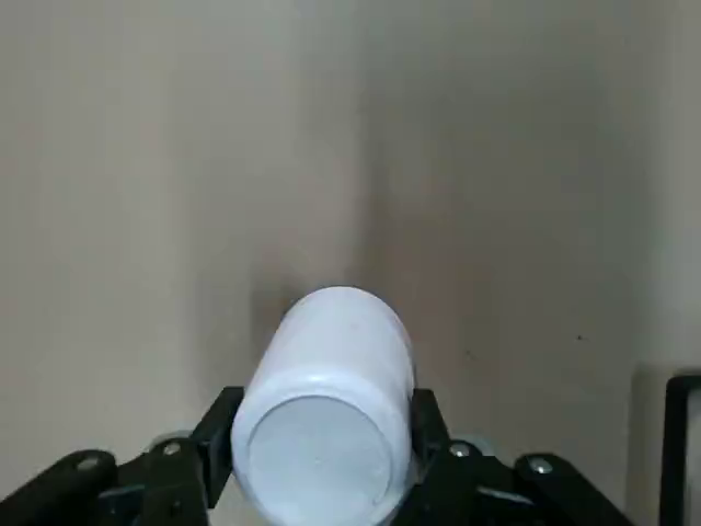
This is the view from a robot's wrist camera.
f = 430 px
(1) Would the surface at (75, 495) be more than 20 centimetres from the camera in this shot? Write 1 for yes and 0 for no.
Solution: 0
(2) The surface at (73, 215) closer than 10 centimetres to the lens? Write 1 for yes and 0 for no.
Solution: 0
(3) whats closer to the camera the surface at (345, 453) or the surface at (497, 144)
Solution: surface at (345, 453)
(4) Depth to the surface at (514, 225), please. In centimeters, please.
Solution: 19.5
